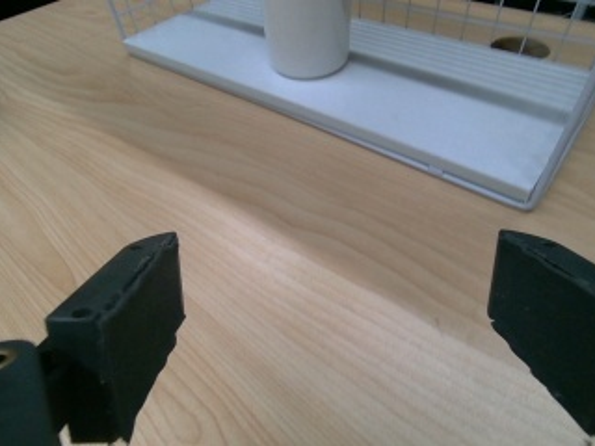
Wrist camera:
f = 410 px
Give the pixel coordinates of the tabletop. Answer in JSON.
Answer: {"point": [214, 231]}
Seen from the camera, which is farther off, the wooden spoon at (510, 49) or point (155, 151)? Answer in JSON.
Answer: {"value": null}
